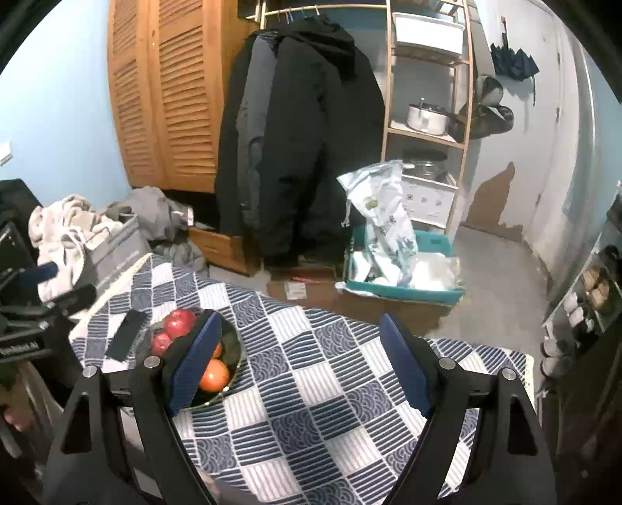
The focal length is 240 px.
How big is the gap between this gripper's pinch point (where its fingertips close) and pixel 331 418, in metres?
0.34

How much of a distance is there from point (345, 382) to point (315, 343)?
0.329 feet

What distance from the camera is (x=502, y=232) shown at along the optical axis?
134.9cm

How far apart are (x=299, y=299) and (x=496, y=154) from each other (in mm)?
1543

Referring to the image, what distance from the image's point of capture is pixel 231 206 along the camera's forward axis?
0.77 meters

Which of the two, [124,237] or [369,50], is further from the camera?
[369,50]

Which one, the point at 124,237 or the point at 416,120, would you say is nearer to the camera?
the point at 124,237

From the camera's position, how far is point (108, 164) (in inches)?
35.53

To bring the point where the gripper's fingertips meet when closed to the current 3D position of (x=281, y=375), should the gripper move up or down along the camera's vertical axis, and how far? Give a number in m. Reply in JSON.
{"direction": "down", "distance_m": 0.188}

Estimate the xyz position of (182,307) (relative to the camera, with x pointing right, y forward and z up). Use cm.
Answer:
(-29.8, 54.3, -14.3)

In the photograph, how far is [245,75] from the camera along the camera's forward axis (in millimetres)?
569

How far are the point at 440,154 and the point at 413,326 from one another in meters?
0.67

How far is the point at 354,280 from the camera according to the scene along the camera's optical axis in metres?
0.67

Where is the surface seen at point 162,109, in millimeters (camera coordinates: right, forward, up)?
(-551, 713, 564)

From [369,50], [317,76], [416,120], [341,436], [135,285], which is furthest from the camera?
[369,50]

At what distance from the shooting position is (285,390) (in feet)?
1.22

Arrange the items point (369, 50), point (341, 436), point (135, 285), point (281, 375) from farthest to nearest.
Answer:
point (369, 50), point (135, 285), point (281, 375), point (341, 436)

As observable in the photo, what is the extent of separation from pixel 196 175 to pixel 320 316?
0.73 metres

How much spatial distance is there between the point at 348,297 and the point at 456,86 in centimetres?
95.0

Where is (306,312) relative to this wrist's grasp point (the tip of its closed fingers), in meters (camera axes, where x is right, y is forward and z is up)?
(0.010, 0.376, -0.096)

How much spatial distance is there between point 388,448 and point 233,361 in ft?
1.12

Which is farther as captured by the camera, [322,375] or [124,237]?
[124,237]

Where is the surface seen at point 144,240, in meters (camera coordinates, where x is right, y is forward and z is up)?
(-0.527, 0.684, 0.036)

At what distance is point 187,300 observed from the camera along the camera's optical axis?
553 millimetres

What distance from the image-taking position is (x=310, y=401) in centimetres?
36.4

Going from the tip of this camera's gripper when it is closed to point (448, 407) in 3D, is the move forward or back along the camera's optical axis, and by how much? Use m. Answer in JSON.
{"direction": "back", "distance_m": 0.079}

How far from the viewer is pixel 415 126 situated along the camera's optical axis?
26.82 inches
